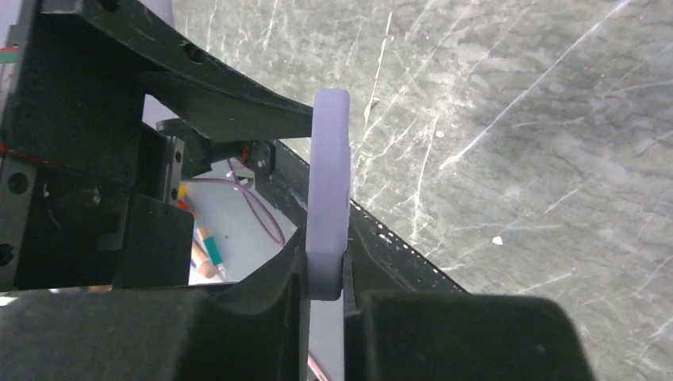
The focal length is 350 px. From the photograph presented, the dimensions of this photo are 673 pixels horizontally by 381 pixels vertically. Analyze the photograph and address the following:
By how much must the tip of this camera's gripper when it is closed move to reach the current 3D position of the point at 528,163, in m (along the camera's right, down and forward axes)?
(0.148, -0.038, 0.112)

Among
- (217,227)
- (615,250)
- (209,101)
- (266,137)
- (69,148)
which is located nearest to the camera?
(69,148)

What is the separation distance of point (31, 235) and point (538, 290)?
0.327m

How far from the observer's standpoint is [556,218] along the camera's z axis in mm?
259

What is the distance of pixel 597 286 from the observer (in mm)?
253

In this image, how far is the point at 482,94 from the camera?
0.269 m

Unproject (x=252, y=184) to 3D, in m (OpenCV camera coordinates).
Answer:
(-0.160, -0.008, 0.615)

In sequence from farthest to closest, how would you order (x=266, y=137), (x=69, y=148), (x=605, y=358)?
(x=605, y=358) → (x=266, y=137) → (x=69, y=148)

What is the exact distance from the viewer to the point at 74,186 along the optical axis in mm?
115

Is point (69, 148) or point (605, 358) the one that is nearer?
point (69, 148)

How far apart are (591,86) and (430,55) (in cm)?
12.2

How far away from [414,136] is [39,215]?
283 millimetres

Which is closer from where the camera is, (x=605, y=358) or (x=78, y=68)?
(x=78, y=68)

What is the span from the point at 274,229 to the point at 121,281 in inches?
19.01

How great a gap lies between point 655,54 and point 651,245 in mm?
119

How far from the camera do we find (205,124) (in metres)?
0.170

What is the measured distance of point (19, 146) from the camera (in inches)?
3.60

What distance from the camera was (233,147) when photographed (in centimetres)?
55.6

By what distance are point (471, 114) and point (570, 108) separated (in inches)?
2.77

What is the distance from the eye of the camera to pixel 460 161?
0.303m

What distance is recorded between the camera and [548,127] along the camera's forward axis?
0.242m

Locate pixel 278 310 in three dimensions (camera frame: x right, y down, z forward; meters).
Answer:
(-0.012, 0.023, 0.066)

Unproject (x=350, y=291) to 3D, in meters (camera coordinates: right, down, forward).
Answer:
(0.002, 0.023, 0.078)

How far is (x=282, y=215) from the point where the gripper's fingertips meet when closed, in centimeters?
43.2

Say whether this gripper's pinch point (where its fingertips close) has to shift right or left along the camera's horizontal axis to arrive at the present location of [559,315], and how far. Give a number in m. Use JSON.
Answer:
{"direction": "right", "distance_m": 0.026}

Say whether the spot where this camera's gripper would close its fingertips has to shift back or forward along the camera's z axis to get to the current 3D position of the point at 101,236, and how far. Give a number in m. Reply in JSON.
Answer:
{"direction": "back", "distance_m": 0.023}

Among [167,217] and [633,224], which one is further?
[633,224]
